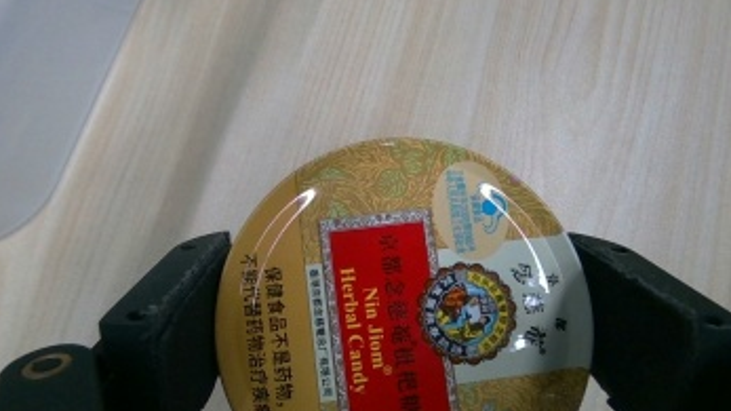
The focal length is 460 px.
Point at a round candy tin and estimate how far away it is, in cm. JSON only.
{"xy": [403, 323], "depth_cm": 8.0}
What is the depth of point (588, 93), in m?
0.16
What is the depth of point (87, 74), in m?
0.16
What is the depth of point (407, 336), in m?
0.08
